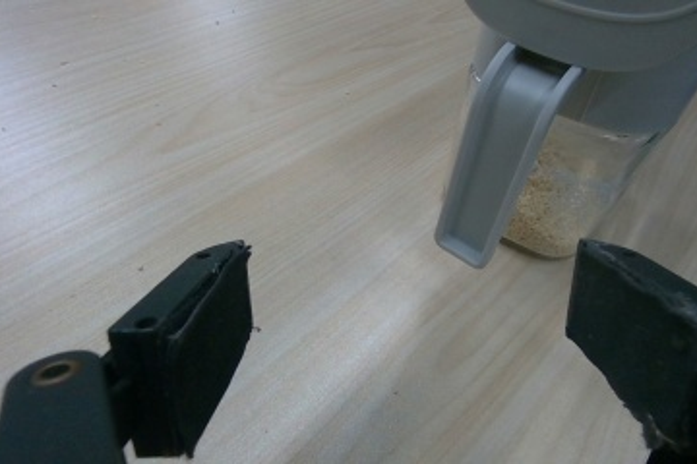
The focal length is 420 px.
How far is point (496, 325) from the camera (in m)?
0.160
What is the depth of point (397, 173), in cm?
21.5
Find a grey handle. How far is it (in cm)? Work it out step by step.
Position in the image: (527, 82)
Endpoints: (463, 135), (529, 168)
Apparent size = √((529 − 463)² + (168 − 135)²) = 74 px
Actual size ≈ 2.2 cm
Depth = focal length × actual size ÷ apparent size = 420 × 2.2 ÷ 74 = 12.5 cm
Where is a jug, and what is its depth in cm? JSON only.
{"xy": [612, 105], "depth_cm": 12.7}
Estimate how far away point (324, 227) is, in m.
0.186
